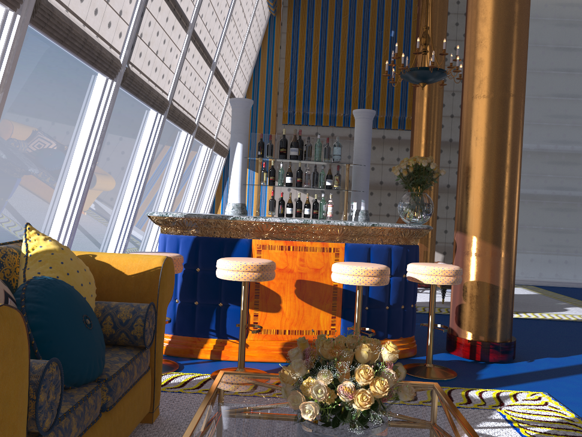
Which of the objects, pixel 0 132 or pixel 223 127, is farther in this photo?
pixel 0 132

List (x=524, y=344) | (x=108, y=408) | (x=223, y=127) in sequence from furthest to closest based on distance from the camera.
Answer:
(x=223, y=127) > (x=524, y=344) > (x=108, y=408)

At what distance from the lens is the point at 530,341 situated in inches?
200

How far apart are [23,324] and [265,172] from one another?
383 cm

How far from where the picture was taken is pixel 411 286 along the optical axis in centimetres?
424

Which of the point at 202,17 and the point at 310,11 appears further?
the point at 310,11

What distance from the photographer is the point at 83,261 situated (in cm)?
271

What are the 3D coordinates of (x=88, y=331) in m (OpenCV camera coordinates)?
(-0.76, 0.42, 1.99)

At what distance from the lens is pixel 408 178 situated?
4.26 meters

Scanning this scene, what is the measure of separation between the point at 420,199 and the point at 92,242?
23279mm

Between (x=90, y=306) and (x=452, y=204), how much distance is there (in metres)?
9.26

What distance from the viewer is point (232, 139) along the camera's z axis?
17.0ft

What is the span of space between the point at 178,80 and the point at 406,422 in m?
4.46

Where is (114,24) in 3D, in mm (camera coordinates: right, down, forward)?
(-1403, -1536, 4244)

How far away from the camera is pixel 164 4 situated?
513 cm

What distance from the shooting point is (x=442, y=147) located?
10469mm

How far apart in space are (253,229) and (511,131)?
2.17 metres

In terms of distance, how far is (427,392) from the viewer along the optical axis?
4.14 metres

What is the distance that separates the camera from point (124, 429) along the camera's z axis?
2237 mm

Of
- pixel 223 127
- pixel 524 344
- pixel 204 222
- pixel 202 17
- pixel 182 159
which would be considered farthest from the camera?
pixel 223 127

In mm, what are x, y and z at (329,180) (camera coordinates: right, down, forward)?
(381, -375, 5196)

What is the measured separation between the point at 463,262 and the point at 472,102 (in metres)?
1.30

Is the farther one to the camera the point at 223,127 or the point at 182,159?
the point at 223,127
